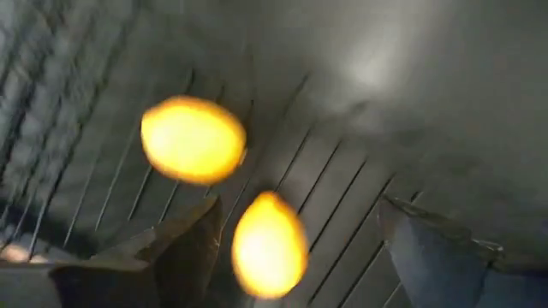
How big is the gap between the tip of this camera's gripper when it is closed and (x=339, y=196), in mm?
156

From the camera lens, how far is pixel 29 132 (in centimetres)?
25.7

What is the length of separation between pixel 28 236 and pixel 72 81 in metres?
0.16

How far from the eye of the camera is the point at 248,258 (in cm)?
21.0

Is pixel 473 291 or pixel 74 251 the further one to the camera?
pixel 74 251

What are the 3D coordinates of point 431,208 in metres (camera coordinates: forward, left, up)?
(0.255, -0.143, -0.047)

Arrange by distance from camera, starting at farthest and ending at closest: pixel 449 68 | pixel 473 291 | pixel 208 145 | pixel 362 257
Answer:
pixel 362 257 > pixel 449 68 > pixel 208 145 > pixel 473 291

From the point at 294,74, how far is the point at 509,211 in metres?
0.23

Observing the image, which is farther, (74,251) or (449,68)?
(74,251)

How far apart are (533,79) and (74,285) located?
0.32 meters

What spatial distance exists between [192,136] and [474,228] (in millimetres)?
266

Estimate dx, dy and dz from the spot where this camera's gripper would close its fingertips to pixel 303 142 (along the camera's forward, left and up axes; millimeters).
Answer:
(139, -14, 32)

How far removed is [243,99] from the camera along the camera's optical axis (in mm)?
243

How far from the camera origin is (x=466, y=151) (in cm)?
24.4

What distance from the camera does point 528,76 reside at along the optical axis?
0.23 metres

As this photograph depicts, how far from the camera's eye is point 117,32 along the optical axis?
23.7 cm

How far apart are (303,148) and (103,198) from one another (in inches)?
7.83

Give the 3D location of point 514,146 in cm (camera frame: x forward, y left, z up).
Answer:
(24.1, -20.9, 0.9)

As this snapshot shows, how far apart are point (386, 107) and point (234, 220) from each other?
17.3 cm

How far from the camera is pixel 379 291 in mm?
274

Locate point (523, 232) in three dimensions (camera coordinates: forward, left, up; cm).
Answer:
(25.6, -23.0, -7.0)

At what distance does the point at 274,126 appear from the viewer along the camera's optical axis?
24.7cm

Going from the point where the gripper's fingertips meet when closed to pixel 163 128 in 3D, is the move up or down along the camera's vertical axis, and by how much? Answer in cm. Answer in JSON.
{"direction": "up", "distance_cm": 4.0}

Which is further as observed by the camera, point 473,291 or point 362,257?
point 362,257

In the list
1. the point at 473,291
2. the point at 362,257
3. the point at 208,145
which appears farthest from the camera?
the point at 362,257

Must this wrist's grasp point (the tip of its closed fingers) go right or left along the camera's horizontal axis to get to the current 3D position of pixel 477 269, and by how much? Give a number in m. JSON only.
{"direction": "right", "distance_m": 0.033}

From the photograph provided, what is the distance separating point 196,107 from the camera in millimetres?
206
